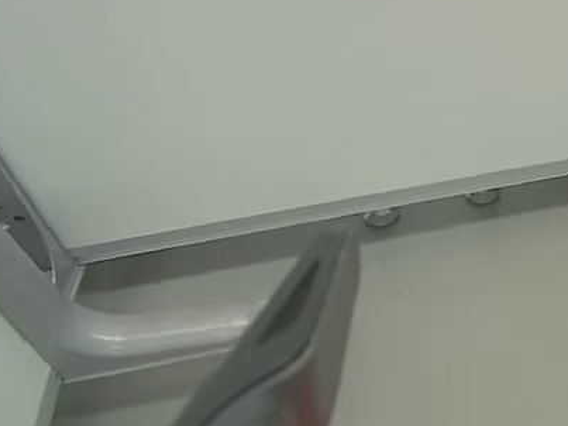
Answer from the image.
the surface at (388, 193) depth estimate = 0.641 m
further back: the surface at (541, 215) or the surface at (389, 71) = the surface at (541, 215)
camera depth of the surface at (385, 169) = 0.622 m
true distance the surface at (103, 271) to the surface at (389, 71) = 0.380 m
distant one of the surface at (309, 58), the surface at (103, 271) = the surface at (103, 271)
